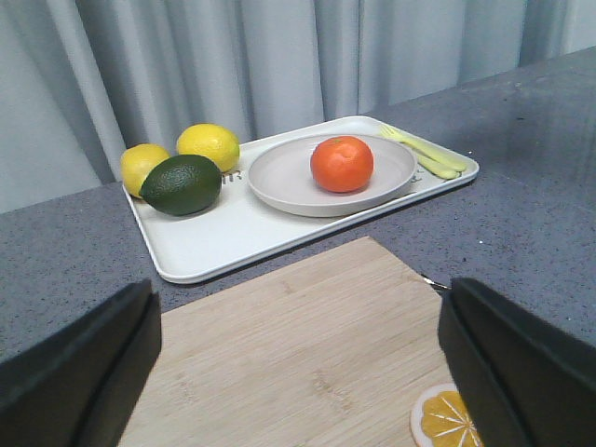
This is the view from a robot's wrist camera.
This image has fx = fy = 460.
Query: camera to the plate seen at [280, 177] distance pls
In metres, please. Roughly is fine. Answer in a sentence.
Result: From the viewpoint of this photo, the plate seen at [280, 177] is 0.58 metres away.
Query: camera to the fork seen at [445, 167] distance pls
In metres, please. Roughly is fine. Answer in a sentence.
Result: From the viewpoint of this photo, the fork seen at [445, 167] is 0.54 metres away.
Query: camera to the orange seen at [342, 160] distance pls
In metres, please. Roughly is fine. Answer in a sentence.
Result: From the viewpoint of this photo, the orange seen at [342, 160] is 0.48 metres away.
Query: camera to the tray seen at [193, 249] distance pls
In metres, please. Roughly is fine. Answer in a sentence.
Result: From the viewpoint of this photo, the tray seen at [193, 249] is 0.45 metres away.
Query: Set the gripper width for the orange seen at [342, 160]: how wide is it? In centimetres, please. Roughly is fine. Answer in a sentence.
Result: In reality, the orange seen at [342, 160] is 7 centimetres wide.
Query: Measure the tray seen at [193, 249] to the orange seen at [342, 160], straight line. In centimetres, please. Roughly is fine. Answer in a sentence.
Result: The straight-line distance between the tray seen at [193, 249] and the orange seen at [342, 160] is 18 centimetres.
